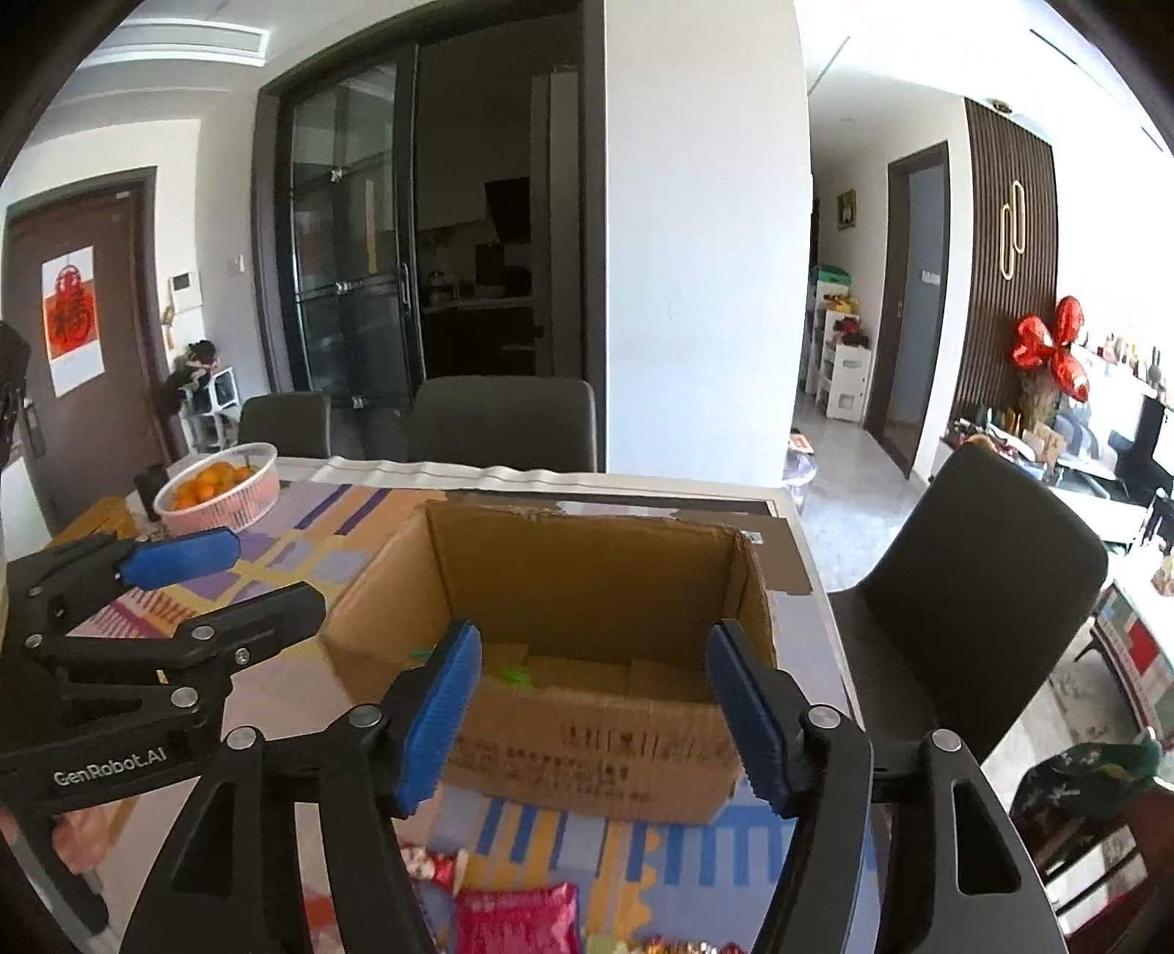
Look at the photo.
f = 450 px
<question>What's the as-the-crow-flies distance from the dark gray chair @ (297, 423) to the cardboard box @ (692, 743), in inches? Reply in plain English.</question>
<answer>My estimate is 39.2 inches.</answer>
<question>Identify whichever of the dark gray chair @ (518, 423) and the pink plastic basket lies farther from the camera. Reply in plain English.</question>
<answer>I think the dark gray chair.</answer>
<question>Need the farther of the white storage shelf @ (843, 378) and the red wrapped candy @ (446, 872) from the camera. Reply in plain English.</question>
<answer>That would be the white storage shelf.</answer>
